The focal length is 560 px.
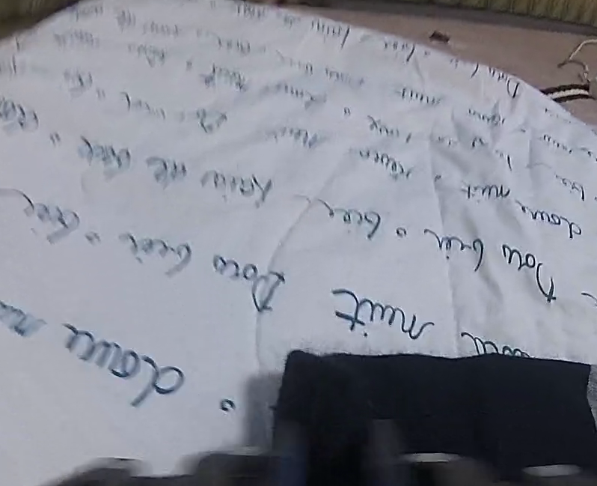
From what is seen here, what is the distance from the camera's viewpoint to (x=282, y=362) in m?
0.208

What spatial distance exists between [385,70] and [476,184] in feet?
0.541

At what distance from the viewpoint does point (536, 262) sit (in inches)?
11.15

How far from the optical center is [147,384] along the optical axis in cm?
18.7

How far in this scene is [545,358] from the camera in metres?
0.233

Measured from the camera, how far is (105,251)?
235 mm

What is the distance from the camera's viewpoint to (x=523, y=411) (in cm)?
20.1

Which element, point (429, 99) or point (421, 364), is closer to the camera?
point (421, 364)

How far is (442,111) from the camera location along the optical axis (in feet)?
1.378

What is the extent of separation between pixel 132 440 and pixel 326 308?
0.329 ft

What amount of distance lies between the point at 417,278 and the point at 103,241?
146 mm

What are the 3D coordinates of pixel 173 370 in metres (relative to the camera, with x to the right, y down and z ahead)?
(-0.045, 0.045, 0.195)

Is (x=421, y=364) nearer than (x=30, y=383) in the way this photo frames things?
No

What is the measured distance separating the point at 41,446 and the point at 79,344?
0.145 feet

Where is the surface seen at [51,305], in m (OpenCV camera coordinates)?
(-0.097, 0.023, 0.204)

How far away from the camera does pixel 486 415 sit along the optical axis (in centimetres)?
19.7

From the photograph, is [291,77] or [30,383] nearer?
[30,383]

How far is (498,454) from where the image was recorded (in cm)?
18.3

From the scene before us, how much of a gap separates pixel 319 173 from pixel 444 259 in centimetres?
8.8

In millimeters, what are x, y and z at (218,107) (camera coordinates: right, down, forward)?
(-53, -89, 358)

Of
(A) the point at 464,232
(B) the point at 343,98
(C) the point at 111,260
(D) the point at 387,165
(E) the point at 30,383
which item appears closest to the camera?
(E) the point at 30,383

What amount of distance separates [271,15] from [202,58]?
0.119 m

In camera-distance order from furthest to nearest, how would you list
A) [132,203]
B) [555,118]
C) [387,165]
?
[555,118] > [387,165] > [132,203]
